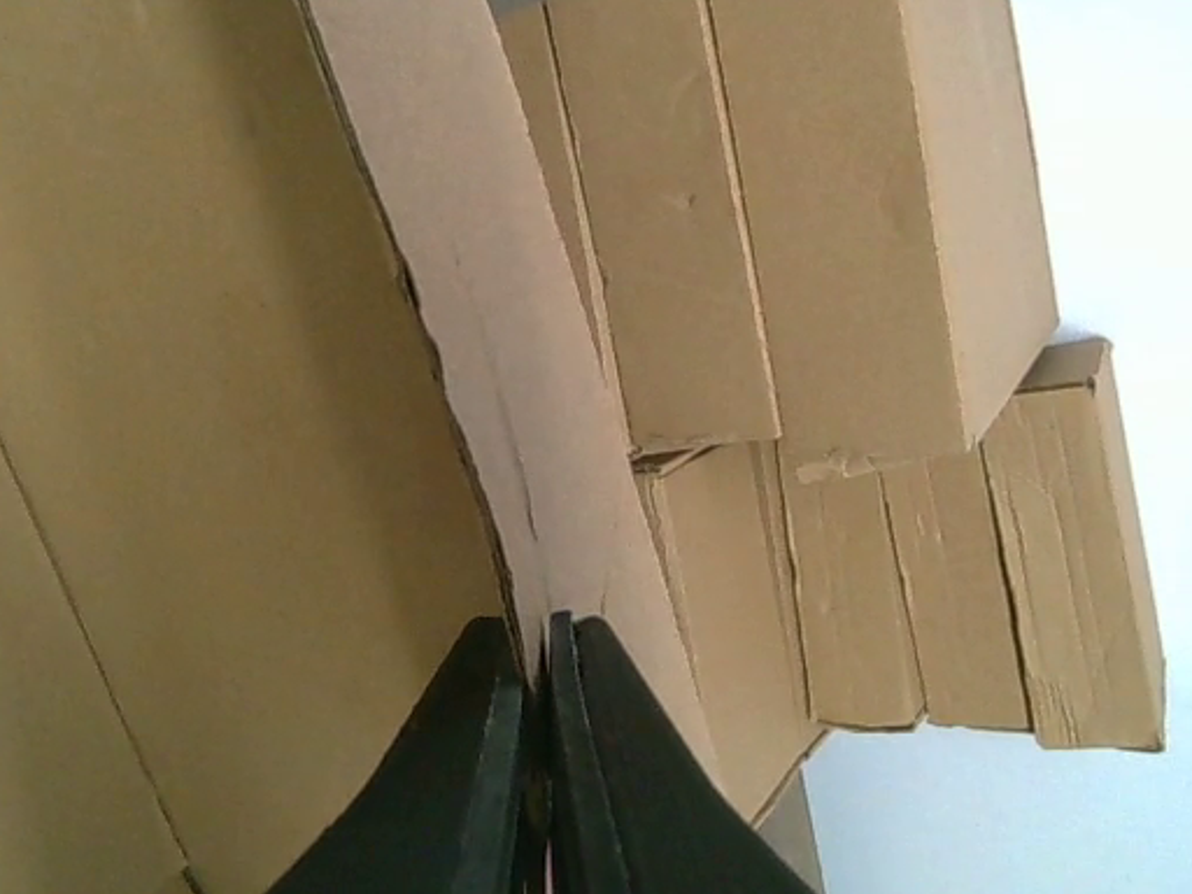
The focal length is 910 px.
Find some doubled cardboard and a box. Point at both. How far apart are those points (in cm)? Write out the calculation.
Doubled cardboard: pixel (629, 17), depth ≈ 32.3 cm
Box: pixel (846, 576), depth ≈ 47.3 cm
Difference in the image plane ≈ 27.2 cm
Depth difference = 47.3 − 32.3 = 15.0 cm
Distance = √(difference in the image plane² + depth difference²) = √(27.2² + 15.0²) = 31.1 cm
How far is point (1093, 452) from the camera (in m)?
0.41
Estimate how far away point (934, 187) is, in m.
0.28
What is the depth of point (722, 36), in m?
0.30
